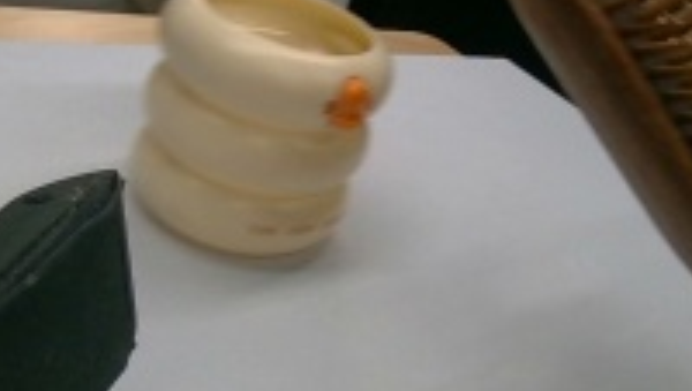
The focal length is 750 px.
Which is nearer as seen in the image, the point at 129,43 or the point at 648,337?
the point at 648,337

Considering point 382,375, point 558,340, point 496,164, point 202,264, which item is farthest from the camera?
point 496,164

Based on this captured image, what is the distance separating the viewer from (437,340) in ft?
1.088

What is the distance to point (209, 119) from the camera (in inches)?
11.94

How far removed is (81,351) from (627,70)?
0.153 m

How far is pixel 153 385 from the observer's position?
0.265m

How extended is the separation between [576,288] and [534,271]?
0.024 metres

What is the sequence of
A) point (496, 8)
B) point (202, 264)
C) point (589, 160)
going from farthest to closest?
point (496, 8), point (589, 160), point (202, 264)

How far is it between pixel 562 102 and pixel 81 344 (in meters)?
0.631

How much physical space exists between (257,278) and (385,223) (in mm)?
95

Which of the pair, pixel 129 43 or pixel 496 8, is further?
pixel 496 8

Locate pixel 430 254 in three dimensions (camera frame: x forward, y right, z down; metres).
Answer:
(0.389, 0.044, 0.030)

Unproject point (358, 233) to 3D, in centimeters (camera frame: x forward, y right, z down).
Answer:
(38.5, 0.7, 1.9)

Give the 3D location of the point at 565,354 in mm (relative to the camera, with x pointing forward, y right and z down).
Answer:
(351, 104, 75)

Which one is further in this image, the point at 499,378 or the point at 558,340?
the point at 558,340

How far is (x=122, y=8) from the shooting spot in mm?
2092

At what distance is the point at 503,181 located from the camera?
1.608ft

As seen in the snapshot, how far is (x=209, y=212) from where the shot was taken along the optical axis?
12.60 inches

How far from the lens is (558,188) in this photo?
0.505 meters

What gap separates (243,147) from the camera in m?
0.303

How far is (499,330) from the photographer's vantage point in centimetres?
35.1

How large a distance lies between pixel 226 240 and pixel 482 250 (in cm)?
15.1
